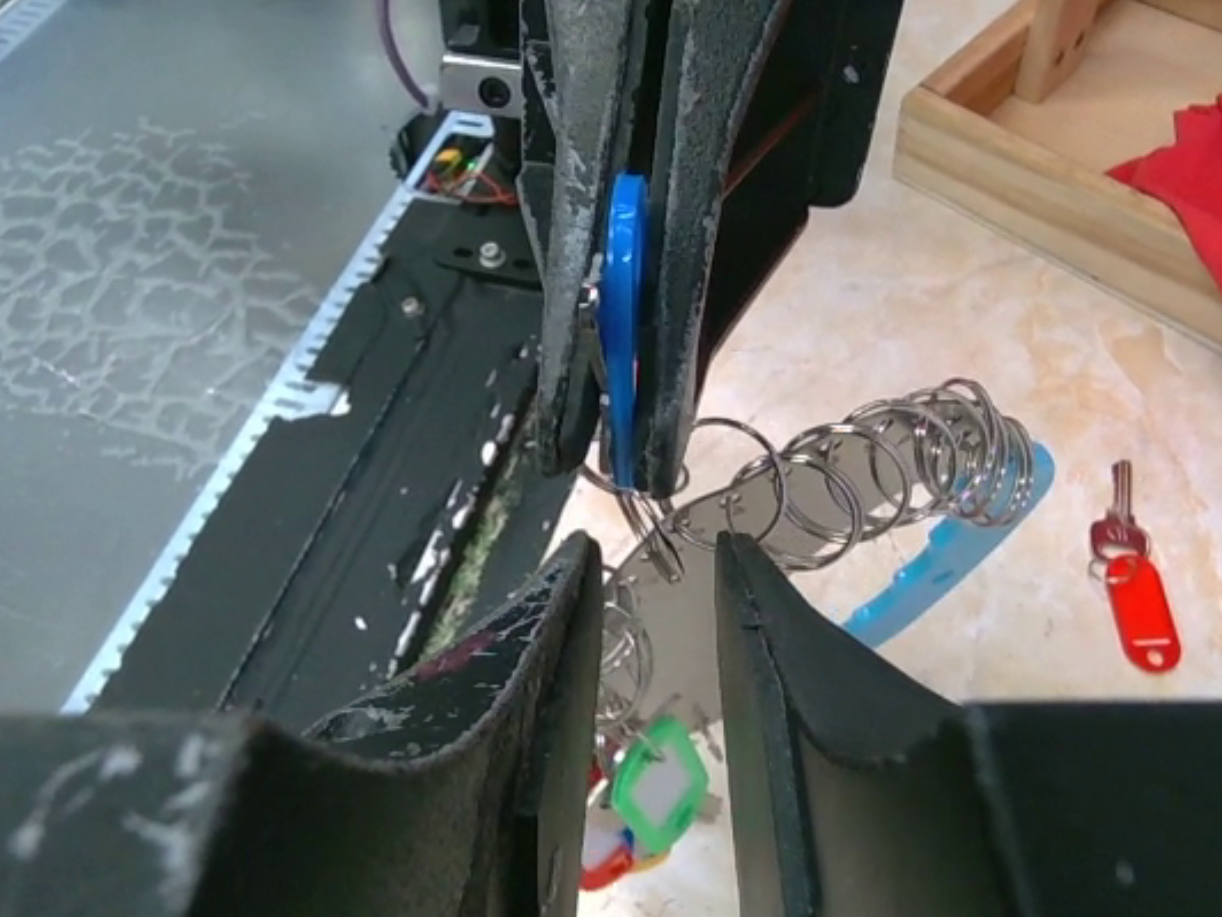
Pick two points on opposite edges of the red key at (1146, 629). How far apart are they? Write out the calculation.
Real size ≈ 4.7 cm
Edge pixels: (1126, 556), (1159, 671)
Size in pixels = √((1159 - 1126)² + (671 - 556)²) = 120 px
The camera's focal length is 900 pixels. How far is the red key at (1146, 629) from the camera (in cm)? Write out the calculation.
Distance = focal length · real size / size in pixels = 900 · 4.7 / 120 = 35.2 cm
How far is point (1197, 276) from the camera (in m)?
0.406
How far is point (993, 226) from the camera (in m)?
0.474
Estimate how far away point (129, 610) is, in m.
0.389
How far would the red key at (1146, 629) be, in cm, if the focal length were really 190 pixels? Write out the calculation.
Distance = focal length · real size / size in pixels = 190 · 4.7 / 120 = 7.4 cm
